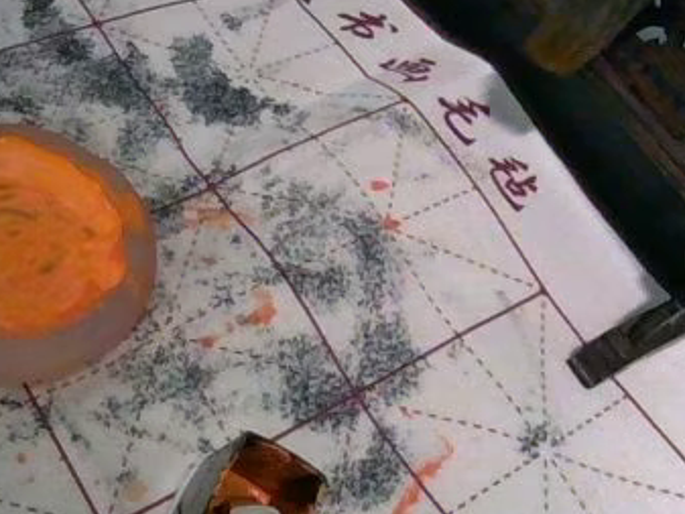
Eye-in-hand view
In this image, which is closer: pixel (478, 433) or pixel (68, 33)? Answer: Pixel (478, 433).
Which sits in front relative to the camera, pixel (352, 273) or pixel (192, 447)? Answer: Pixel (192, 447).
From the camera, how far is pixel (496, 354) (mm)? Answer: Approximately 305 mm.
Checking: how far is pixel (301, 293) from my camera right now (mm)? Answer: Approximately 290 mm.
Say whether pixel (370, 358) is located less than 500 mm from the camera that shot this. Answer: Yes.
